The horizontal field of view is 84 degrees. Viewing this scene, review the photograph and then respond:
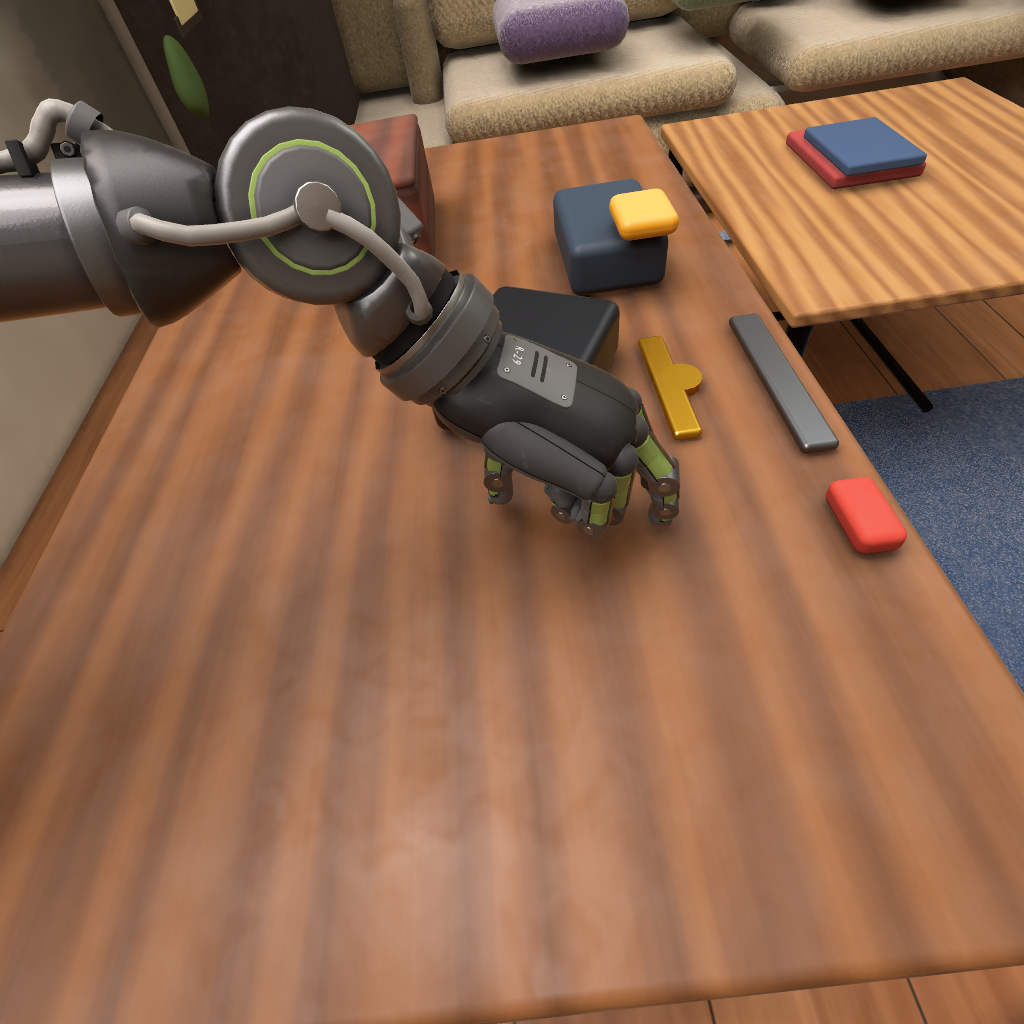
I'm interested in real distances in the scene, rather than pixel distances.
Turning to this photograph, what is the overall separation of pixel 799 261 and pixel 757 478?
87.4 cm

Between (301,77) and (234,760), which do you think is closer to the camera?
(234,760)

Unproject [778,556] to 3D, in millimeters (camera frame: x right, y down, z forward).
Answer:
(163, 27, 347)

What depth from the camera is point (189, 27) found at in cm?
148.1

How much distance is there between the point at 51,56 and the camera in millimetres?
1879

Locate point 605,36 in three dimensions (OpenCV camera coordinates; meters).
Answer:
(0.292, -1.486, 1.771)

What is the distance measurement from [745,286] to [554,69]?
6.359 ft

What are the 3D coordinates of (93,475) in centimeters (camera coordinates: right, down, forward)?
(-34.1, -3.0, 46.1)

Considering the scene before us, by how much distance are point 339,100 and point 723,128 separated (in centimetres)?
135.2

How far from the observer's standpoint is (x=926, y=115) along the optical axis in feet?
4.48

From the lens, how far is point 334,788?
293 millimetres

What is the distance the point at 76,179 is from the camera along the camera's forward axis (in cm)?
18.5

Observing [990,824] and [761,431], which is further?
[761,431]

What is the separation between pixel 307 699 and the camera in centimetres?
32.4

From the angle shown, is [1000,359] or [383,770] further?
[1000,359]

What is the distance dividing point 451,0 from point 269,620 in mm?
2491

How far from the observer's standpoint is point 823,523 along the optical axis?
0.36 metres

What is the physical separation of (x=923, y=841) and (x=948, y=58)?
258.0 cm

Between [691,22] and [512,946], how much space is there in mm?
2972

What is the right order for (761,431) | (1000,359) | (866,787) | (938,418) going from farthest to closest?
1. (1000,359)
2. (938,418)
3. (761,431)
4. (866,787)

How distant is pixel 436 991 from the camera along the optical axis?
0.783ft

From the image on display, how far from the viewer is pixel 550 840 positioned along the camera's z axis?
0.879ft

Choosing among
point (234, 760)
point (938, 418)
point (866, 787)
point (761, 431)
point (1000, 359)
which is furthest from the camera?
point (1000, 359)
